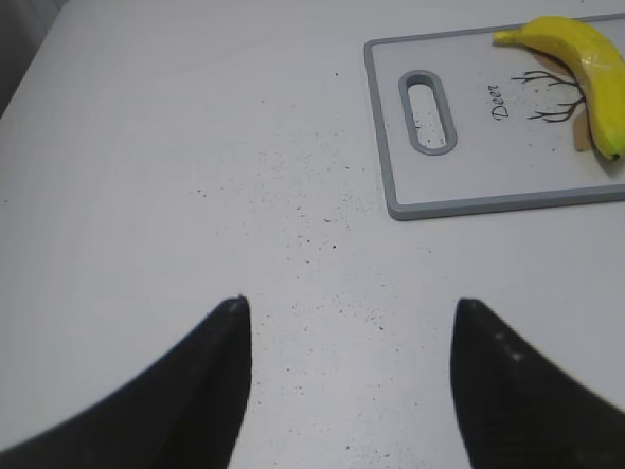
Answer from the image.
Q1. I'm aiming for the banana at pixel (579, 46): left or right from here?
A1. right

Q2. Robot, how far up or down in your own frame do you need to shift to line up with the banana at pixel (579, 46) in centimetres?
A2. 3.6 cm up

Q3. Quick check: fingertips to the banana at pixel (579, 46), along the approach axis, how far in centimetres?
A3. 38.1 cm

